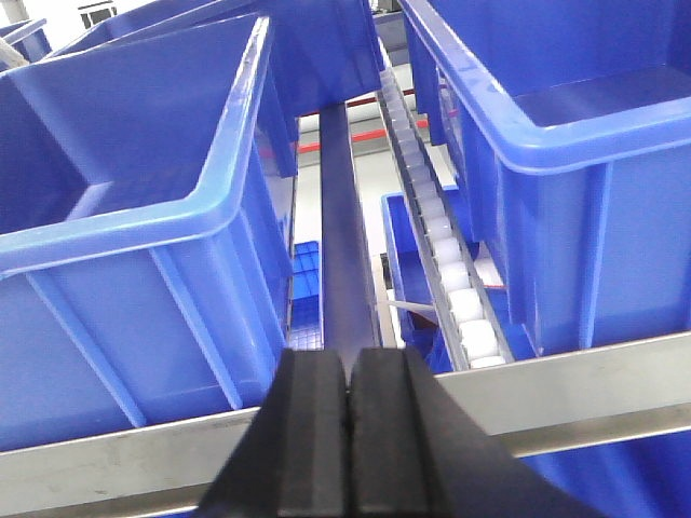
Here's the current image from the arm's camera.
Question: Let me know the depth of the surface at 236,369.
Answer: 32.2 centimeters

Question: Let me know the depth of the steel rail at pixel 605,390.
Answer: 34.2 centimeters

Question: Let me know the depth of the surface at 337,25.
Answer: 65.5 centimeters

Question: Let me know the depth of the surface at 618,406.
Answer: 35.2 centimeters

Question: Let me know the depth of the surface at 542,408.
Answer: 34.9 centimeters

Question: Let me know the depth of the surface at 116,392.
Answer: 31.7 centimeters

